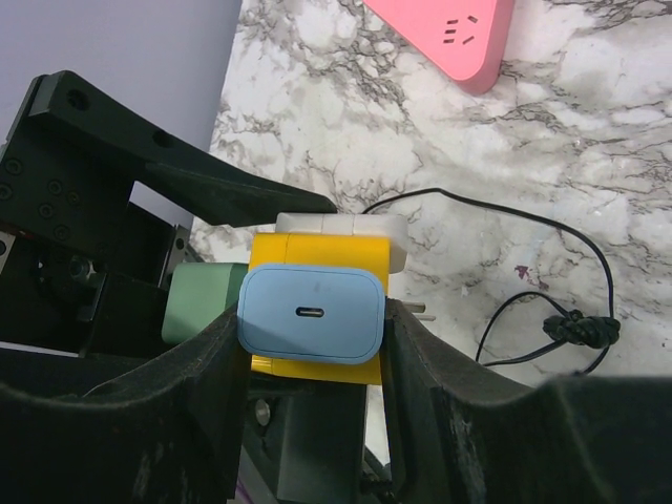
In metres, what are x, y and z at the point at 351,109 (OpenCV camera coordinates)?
(0.012, -0.142, 0.403)

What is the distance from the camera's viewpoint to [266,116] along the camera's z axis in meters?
0.517

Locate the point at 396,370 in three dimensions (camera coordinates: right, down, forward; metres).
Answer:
(0.015, 0.030, 0.108)

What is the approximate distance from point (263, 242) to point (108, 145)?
0.070 m

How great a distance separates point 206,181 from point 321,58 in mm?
319

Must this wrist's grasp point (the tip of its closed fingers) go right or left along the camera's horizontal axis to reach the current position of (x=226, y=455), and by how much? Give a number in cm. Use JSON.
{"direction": "left", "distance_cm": 2.1}

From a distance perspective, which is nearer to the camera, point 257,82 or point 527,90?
point 527,90

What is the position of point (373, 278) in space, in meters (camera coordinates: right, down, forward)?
(0.010, 0.007, 0.119)

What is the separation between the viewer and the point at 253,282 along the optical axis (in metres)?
0.120

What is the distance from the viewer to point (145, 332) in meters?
0.189

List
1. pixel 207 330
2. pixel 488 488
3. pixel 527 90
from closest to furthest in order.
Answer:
pixel 488 488 → pixel 207 330 → pixel 527 90

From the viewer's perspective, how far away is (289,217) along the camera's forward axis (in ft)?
0.621

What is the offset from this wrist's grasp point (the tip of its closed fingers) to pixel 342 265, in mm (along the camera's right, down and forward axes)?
(7, -15, 15)

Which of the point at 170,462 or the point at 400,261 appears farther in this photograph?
the point at 400,261

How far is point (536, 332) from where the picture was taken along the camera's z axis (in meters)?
0.266

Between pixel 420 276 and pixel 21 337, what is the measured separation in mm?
260

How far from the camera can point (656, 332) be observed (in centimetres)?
21.9

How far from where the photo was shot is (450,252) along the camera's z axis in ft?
1.034

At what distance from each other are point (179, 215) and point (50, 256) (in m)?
0.570

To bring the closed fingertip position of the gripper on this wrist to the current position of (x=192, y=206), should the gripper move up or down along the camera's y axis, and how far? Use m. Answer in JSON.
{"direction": "up", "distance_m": 0.044}

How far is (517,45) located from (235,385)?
0.954ft

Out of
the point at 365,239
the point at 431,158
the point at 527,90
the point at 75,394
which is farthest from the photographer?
the point at 431,158

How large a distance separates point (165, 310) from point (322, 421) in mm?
93

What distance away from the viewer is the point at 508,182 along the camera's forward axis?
283mm

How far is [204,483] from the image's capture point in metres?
0.082

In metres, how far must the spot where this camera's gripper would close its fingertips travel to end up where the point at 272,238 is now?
0.042
